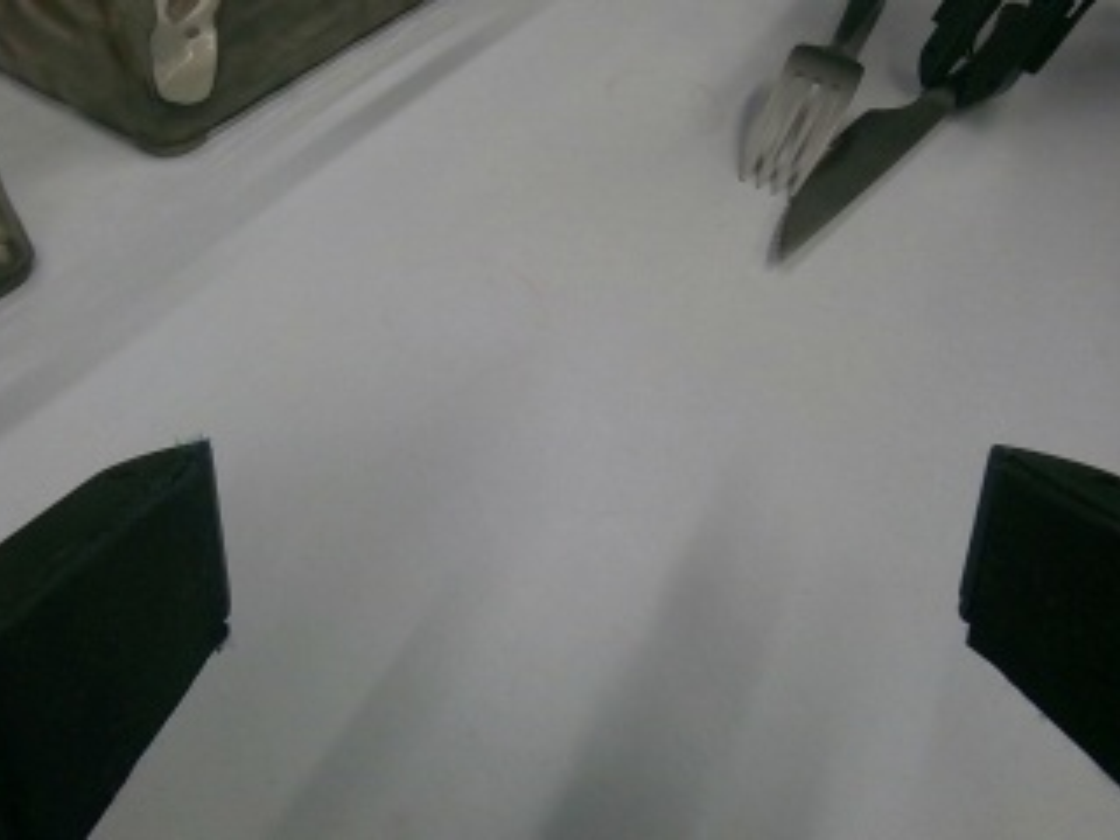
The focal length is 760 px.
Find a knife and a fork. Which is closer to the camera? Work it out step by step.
Knife: at (971, 71), depth: about 26.9 cm
Fork: at (810, 96), depth: about 23.1 cm
Compare the depths: 23.1 < 26.9
Closer: fork
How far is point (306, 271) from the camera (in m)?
0.19
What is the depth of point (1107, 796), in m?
0.14
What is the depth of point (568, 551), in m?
0.15
